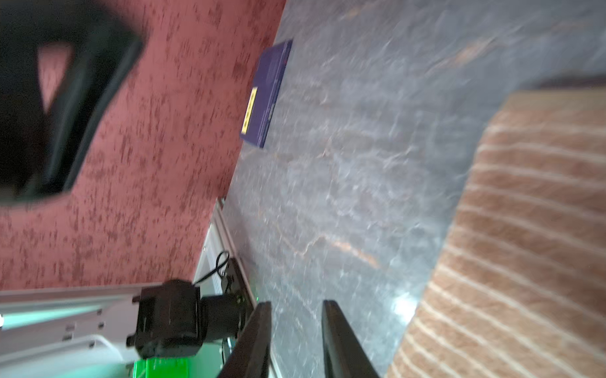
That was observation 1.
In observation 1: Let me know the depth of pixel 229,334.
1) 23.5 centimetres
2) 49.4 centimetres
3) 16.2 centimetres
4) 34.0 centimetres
4
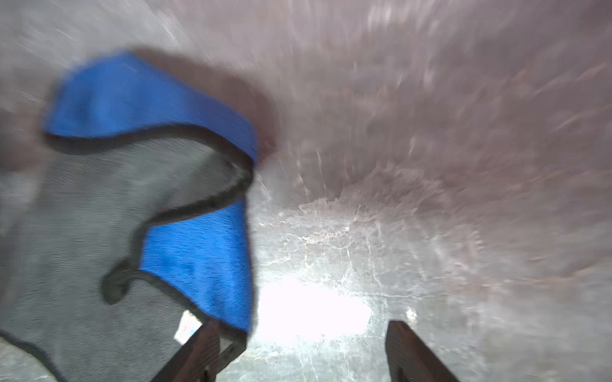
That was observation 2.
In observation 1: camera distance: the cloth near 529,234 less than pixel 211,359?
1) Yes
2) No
1
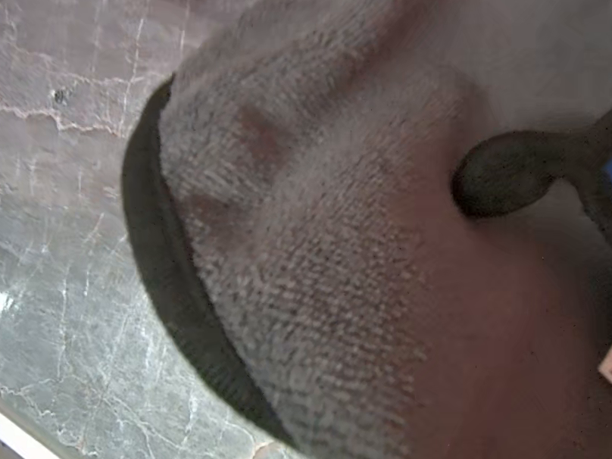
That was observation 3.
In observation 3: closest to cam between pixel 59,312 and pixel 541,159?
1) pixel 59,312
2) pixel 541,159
2
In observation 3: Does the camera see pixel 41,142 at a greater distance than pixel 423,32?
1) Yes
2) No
1
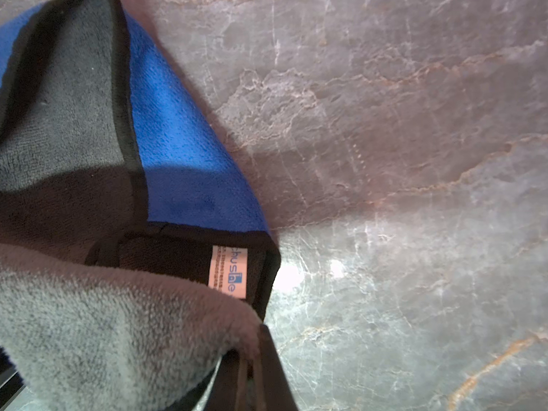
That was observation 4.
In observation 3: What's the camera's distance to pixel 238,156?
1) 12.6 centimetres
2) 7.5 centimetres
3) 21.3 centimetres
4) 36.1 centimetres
1
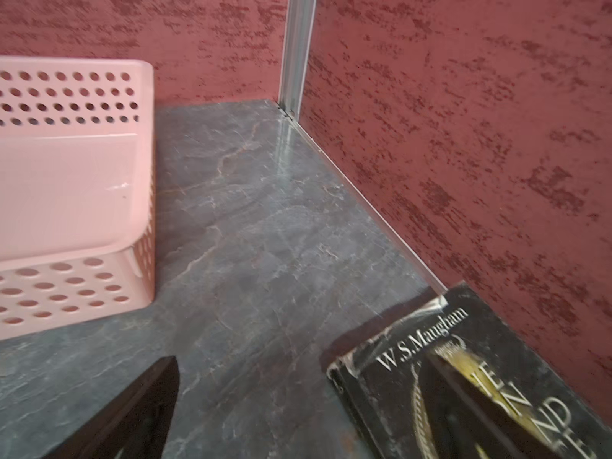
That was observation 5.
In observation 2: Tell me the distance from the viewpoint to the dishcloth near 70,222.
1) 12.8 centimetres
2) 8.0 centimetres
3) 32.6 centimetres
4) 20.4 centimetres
4
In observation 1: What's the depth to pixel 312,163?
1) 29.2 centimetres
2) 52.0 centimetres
1
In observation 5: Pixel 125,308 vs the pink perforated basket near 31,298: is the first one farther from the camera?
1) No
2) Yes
2
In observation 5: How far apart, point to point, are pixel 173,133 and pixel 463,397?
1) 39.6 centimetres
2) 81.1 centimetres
1
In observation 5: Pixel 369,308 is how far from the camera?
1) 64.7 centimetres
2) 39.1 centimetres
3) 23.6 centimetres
3
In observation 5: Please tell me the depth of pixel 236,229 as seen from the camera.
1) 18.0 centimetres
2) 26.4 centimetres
2
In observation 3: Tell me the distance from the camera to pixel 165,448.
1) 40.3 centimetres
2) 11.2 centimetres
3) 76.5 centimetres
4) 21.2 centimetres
4
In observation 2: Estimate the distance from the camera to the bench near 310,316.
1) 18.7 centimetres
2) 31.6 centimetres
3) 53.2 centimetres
1
